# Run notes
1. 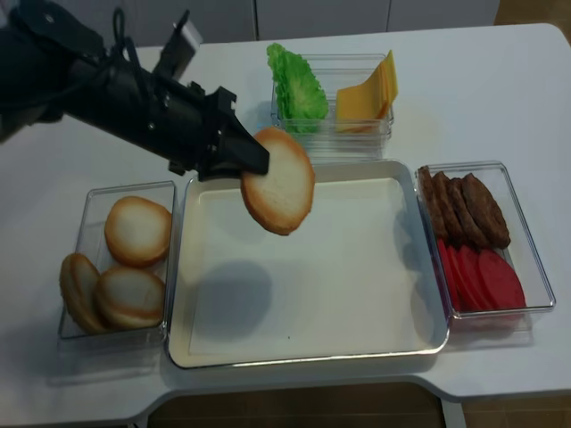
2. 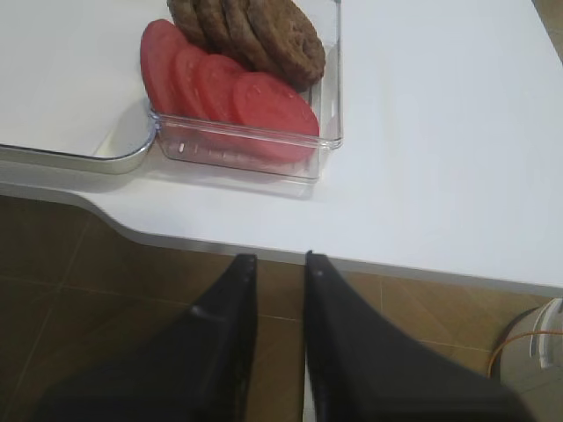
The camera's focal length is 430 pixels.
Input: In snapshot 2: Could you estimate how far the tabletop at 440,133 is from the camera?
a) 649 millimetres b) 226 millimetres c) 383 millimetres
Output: c) 383 millimetres
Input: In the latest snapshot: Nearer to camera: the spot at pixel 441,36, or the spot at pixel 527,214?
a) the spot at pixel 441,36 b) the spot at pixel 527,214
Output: b) the spot at pixel 527,214
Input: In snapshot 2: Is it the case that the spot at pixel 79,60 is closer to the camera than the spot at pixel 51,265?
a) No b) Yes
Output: b) Yes
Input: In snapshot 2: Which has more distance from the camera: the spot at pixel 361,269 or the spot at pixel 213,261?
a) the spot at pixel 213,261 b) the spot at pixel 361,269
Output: a) the spot at pixel 213,261
